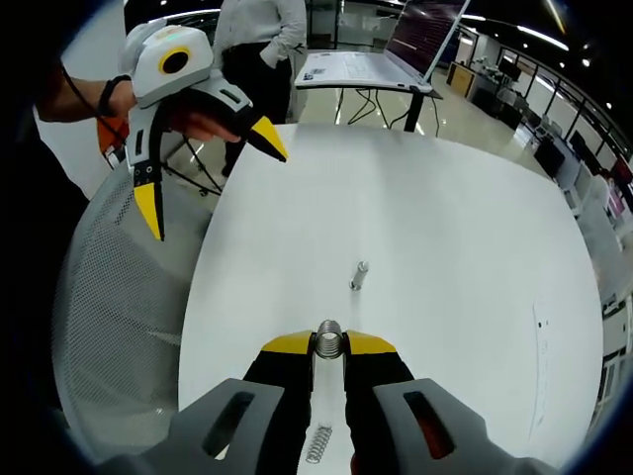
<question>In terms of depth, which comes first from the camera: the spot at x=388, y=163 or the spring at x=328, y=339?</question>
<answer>the spring at x=328, y=339</answer>
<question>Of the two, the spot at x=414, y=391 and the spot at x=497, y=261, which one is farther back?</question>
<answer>the spot at x=497, y=261</answer>
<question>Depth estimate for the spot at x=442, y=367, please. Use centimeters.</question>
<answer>roughly 19.5 centimeters</answer>
